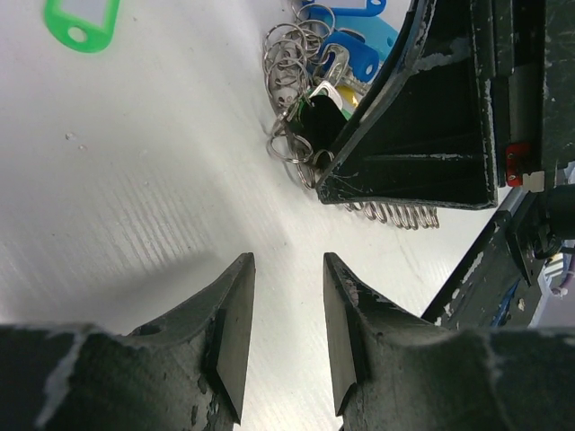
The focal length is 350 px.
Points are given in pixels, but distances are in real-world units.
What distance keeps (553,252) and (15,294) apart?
47.1cm

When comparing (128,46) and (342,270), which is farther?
(128,46)

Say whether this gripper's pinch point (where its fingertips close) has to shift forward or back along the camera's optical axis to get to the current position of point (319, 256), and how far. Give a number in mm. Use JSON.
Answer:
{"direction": "forward", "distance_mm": 46}

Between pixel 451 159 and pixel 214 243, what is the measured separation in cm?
10.5

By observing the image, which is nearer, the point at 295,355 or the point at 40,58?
the point at 40,58

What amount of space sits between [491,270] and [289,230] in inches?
9.22

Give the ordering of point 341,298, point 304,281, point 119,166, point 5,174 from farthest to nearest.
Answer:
point 304,281 > point 119,166 > point 5,174 > point 341,298

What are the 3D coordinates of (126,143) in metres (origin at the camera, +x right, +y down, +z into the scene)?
(-0.066, -0.028, 0.138)

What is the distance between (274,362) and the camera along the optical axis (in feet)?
0.562

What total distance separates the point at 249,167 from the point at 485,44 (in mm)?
108

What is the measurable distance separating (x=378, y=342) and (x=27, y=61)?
0.143 metres

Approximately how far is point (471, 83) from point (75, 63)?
142mm

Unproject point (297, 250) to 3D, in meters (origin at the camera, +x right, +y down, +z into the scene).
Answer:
(0.002, 0.019, 0.186)

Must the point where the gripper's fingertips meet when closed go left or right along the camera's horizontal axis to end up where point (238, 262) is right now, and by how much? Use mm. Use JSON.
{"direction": "left", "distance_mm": 18}

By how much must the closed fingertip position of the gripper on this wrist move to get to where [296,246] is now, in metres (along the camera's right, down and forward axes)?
(0.004, -0.003, 0.036)

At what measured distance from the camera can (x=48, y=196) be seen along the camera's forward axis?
12.0 centimetres

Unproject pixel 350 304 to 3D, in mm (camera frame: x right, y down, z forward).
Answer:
(15, 23, 89)

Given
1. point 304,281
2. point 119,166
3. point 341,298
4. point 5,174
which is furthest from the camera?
point 304,281

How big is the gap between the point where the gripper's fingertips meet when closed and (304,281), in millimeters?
42

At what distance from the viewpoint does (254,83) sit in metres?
0.178

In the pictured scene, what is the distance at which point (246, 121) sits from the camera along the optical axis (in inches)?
6.82

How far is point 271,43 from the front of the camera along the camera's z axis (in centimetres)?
18.7

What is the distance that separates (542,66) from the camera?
0.333 feet

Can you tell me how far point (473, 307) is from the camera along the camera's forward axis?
0.962 ft

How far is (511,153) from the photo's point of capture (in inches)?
5.03

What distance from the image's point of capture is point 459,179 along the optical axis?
0.140 meters

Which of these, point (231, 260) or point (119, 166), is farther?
point (231, 260)
